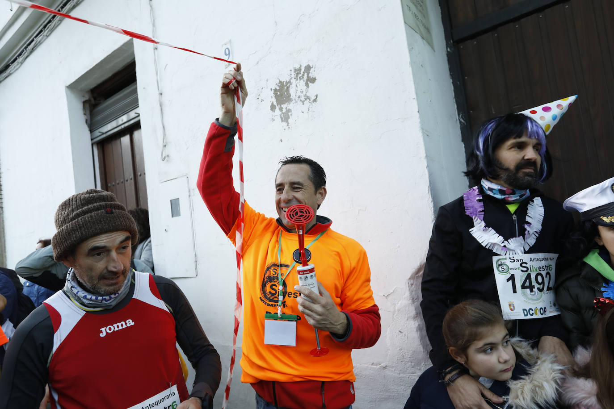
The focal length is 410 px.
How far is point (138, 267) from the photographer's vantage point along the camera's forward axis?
11.6 feet

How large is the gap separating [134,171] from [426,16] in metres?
3.77

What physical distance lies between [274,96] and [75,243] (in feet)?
6.40

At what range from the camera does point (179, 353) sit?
1.72 metres

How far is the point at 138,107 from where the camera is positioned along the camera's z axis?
184 inches

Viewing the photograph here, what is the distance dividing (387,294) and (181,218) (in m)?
2.11

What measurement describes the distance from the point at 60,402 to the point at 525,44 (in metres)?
2.96

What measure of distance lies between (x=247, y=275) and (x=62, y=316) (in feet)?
2.46

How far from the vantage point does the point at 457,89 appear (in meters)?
2.81

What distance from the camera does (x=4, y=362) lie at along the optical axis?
1.32m

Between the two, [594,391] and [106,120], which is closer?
[594,391]

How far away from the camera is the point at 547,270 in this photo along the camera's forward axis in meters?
1.84

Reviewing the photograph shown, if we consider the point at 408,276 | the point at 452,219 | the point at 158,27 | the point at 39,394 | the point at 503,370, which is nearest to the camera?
the point at 39,394

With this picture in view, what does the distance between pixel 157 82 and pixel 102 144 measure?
1967 mm

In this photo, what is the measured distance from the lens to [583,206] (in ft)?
5.68

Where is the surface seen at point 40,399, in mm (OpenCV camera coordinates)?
(-870, 638, 1344)

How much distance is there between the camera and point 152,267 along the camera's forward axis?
409 centimetres

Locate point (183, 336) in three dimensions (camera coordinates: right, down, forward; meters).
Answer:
(-0.51, 0.55, 1.70)

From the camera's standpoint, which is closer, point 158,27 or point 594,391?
point 594,391

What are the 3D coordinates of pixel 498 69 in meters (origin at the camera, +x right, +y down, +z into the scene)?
(1.22, -0.86, 2.63)

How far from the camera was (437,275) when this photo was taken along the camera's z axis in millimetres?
1877

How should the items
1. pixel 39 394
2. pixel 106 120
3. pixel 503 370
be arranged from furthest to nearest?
pixel 106 120 → pixel 503 370 → pixel 39 394

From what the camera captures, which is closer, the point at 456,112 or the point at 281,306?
the point at 281,306
